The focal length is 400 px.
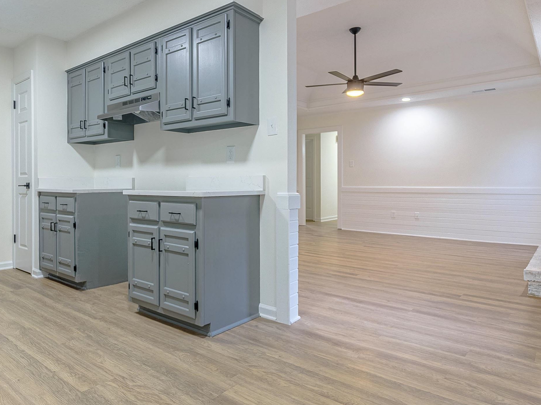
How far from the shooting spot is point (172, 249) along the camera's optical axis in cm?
255

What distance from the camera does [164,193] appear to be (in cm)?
256

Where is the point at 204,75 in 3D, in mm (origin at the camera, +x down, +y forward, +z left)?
(-916, 2787, 483)

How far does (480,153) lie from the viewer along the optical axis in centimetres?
679

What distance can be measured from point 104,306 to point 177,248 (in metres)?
0.95

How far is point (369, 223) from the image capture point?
25.8ft

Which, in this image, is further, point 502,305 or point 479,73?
point 479,73

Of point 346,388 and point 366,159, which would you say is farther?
point 366,159

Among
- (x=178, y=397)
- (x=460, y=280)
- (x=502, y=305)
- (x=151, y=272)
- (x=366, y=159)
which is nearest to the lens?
(x=178, y=397)

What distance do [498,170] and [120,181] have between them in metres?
5.69

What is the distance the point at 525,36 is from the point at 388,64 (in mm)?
2022

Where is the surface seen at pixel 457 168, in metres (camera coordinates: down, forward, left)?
(-0.57, 6.99, -2.99)

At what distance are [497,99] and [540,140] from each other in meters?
0.86

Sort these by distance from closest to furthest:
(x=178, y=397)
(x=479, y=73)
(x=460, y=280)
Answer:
(x=178, y=397) → (x=460, y=280) → (x=479, y=73)

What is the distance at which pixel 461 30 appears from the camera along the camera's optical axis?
5405mm

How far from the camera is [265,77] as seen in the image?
9.25 ft

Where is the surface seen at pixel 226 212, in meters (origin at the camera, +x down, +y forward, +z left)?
(0.06, 2.60, 0.30)

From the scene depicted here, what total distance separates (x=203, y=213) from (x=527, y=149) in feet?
19.2

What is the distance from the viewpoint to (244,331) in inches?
102

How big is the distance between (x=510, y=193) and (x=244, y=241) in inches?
210

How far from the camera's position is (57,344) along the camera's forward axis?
2234 millimetres

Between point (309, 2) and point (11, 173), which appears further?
point (11, 173)

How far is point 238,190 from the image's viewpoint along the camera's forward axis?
9.23 ft
